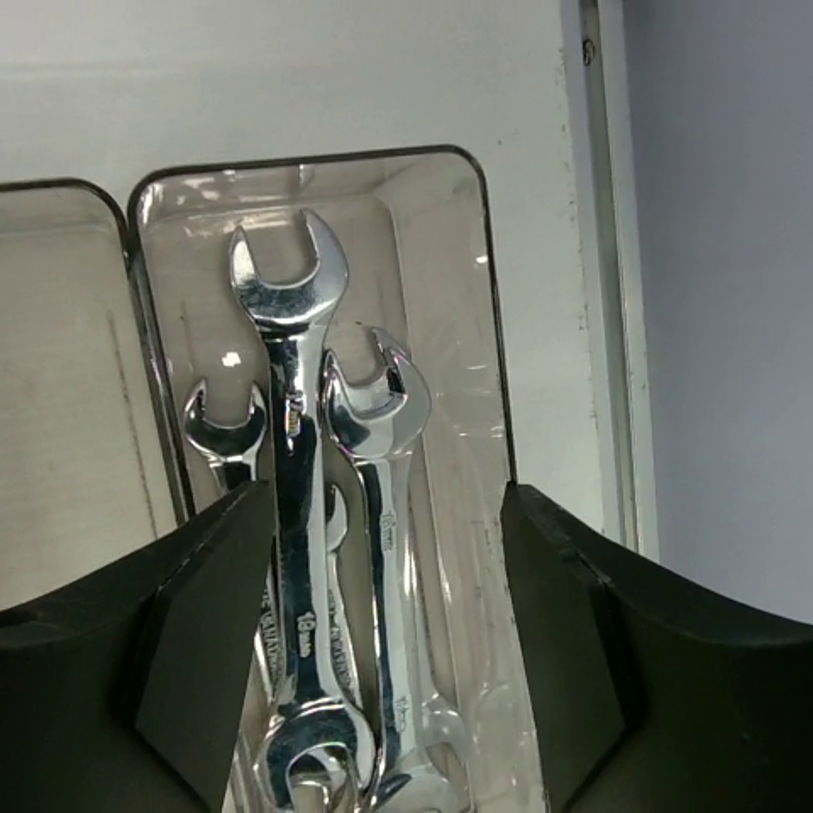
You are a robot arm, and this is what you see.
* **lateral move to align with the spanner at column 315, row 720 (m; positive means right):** -0.021
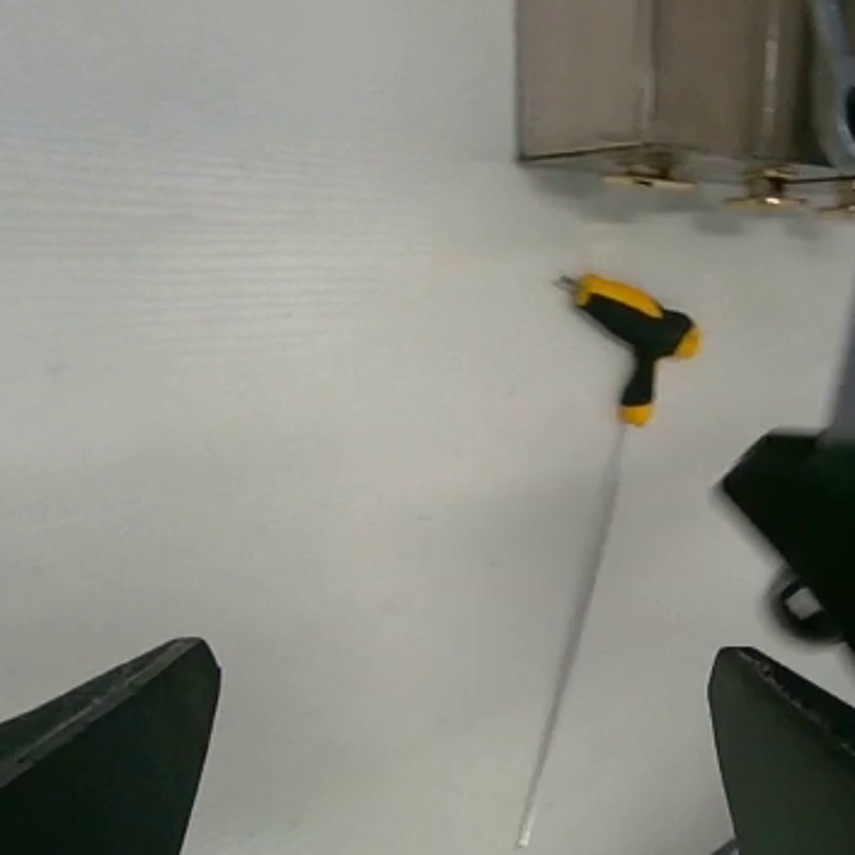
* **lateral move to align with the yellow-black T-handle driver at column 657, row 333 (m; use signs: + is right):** 0.073
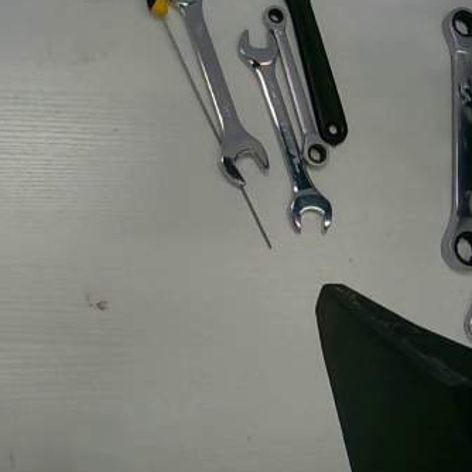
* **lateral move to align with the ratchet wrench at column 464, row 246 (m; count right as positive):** 0.239
